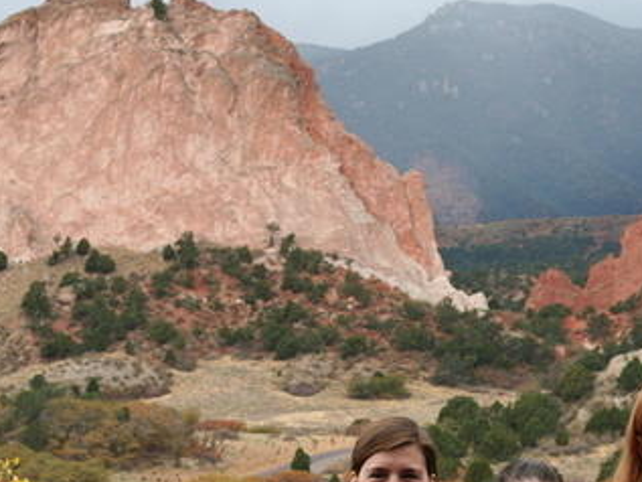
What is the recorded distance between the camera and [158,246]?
2691 inches

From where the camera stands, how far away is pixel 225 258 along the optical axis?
6719 cm

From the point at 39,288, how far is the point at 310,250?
48.6ft

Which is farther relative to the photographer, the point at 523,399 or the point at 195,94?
the point at 195,94

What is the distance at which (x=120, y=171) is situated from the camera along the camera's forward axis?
6957cm

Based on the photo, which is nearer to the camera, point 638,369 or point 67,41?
point 638,369

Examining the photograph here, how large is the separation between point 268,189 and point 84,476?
133ft

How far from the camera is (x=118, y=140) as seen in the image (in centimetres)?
6988

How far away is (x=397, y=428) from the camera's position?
282 cm

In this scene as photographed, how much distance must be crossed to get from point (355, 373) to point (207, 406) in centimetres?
962

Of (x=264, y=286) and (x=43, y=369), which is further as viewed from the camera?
(x=264, y=286)

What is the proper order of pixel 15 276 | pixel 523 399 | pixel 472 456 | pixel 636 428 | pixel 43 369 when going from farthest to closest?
pixel 15 276 > pixel 43 369 > pixel 523 399 > pixel 472 456 > pixel 636 428

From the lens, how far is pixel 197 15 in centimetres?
7588

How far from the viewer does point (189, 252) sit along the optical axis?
2624 inches

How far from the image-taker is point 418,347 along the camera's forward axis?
2452 inches

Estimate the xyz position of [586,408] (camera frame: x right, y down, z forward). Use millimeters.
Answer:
(8852, 5564, 43601)

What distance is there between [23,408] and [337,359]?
1885 centimetres

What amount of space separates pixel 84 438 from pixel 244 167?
33442 millimetres

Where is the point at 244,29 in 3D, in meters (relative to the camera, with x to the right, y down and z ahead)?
(-4.24, -11.77, 75.65)

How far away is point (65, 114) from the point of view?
7054 cm

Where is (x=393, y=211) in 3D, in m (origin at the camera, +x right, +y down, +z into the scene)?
(4.27, -1.69, 77.51)

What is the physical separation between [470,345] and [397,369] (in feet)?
14.8

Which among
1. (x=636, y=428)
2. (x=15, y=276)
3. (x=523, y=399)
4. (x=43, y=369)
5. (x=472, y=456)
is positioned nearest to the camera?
(x=636, y=428)
